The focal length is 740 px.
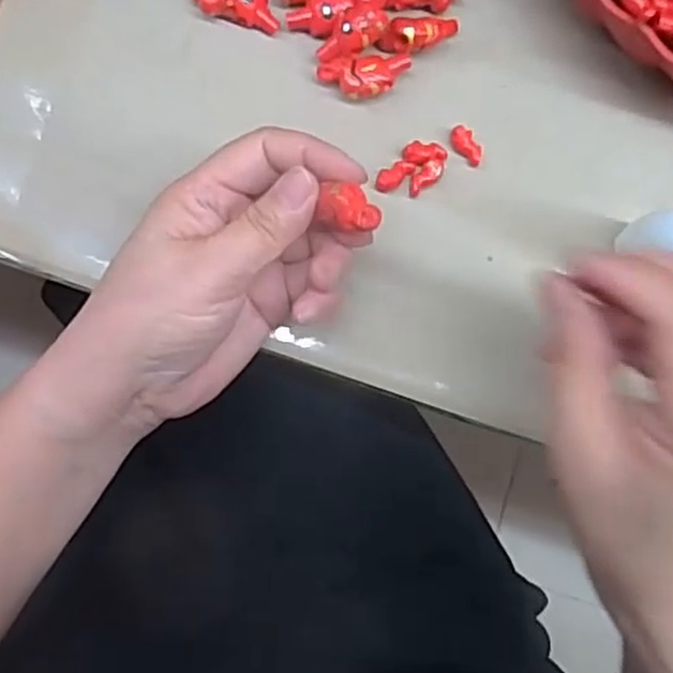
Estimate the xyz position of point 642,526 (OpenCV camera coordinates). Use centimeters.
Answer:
(8.9, 5.5, 22.7)

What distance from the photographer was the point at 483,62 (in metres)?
0.328

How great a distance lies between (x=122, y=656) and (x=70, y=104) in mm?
222

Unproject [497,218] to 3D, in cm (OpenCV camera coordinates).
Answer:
(6.8, -5.2, 32.1)

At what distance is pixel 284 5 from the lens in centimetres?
31.6

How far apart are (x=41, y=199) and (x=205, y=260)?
103 millimetres

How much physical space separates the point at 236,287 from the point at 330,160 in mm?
57

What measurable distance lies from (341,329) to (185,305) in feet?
0.270

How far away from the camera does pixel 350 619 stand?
302 mm

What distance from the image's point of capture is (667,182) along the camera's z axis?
12.97 inches

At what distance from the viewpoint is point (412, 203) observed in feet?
1.034

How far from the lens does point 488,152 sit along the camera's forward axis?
32.3cm

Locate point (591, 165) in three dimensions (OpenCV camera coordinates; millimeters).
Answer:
(110, -76, 328)

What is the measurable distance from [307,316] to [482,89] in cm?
13.5

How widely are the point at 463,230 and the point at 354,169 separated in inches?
2.98

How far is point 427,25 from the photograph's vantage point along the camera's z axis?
310 mm

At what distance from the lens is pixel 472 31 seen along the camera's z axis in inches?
12.94

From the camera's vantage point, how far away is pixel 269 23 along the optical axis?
31.5 cm
